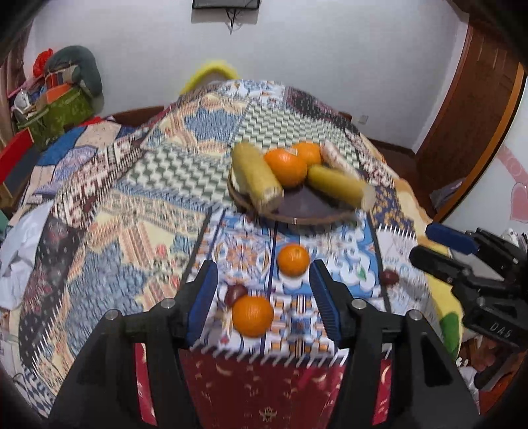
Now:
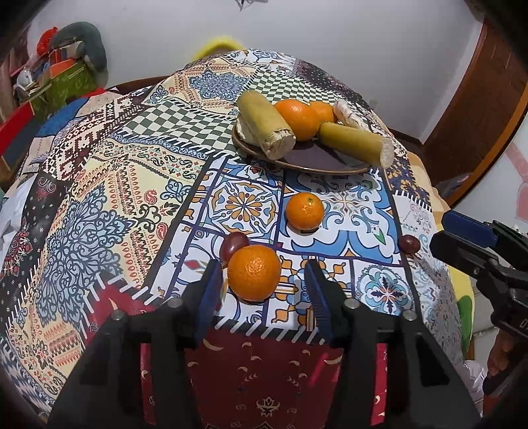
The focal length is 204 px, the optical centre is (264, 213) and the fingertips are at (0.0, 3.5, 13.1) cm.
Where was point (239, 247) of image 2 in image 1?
[240, 296]
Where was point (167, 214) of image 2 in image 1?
[177, 266]
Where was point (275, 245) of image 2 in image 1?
[269, 290]
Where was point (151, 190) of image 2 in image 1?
[161, 245]
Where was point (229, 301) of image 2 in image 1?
[234, 338]
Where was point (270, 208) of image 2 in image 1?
[264, 258]
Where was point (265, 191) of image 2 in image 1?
[259, 242]
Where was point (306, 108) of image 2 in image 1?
[293, 157]
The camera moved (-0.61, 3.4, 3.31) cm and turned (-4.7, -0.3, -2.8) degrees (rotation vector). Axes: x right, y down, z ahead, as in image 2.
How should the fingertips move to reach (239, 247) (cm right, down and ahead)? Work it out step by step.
Match in image 1: (240, 296)
Lens distortion: too large to triangulate
Estimated depth: about 14.2 cm
Right of the camera = (x - centre x) * depth / focal length = (239 - 264) * 14.2 / 204 = -1.7 cm
Down from the camera = (y - centre y) * depth / focal length = (247 - 213) * 14.2 / 204 = 2.4 cm
Offset = (right, down, depth) - fingertips = (-1.7, 2.4, 14.2) - (0.0, 3.5, 13.1) = (-1.7, -1.1, 1.1) cm
If I closed now, would that point be between the fingertips? maybe
